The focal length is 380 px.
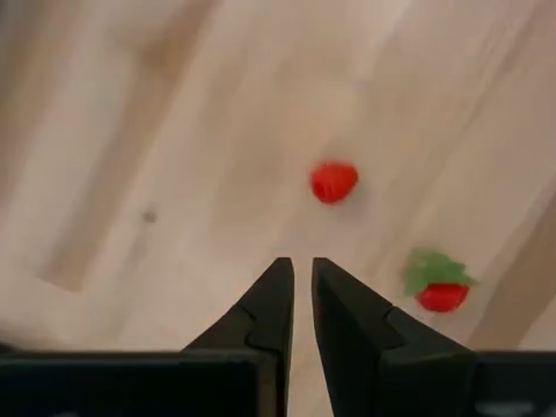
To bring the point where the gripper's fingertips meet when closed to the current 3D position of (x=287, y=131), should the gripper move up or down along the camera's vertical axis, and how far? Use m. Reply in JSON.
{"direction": "up", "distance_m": 0.064}

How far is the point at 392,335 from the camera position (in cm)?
6.3

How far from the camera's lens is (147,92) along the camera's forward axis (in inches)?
8.03

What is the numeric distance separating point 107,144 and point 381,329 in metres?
0.192

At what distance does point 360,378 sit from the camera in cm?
6.7

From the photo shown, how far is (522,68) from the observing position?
21.5cm

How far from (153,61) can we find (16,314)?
176mm

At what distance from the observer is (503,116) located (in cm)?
22.1

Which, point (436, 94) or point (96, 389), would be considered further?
point (436, 94)

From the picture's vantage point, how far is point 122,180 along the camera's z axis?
0.704ft

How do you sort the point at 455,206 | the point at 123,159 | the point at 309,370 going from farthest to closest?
the point at 309,370
the point at 455,206
the point at 123,159

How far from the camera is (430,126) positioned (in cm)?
22.0

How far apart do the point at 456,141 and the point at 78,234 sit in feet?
0.759

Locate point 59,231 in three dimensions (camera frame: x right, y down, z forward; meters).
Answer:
(-0.129, 0.013, 0.219)

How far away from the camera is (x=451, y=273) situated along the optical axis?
0.794 ft

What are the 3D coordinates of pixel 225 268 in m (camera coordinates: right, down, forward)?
(-0.033, 0.037, 0.233)

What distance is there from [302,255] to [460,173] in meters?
0.108

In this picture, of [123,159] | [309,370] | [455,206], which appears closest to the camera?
[123,159]

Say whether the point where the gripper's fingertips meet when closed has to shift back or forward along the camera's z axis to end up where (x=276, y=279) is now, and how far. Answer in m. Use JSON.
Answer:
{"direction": "back", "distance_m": 0.021}

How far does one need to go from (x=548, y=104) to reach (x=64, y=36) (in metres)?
0.274

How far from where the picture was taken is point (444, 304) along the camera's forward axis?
0.235m

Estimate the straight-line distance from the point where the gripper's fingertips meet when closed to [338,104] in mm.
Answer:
133

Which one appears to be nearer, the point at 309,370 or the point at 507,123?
the point at 507,123

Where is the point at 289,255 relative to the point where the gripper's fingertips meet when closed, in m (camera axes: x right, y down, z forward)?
(-0.002, 0.009, 0.124)

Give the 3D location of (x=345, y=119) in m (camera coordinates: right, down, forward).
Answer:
(0.039, -0.051, 0.216)

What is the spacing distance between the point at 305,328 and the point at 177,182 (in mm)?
125
